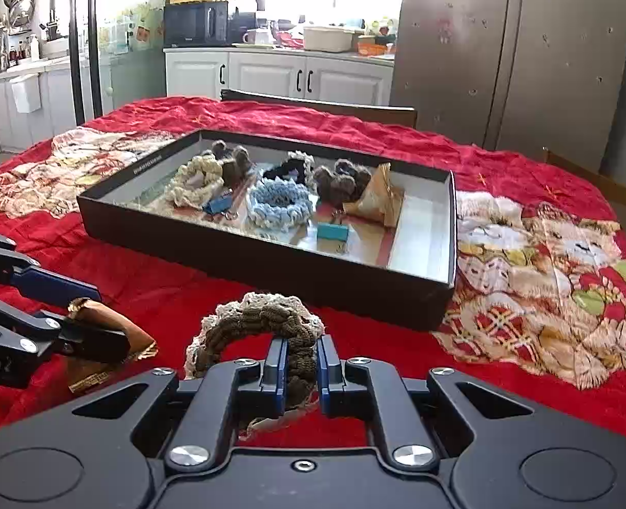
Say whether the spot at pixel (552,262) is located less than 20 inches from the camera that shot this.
yes
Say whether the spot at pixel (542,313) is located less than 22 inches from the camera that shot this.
yes
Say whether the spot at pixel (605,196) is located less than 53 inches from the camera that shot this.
yes
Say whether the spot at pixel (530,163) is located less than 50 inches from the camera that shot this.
yes
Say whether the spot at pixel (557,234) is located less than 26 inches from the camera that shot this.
yes
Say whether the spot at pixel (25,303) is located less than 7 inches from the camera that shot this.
no
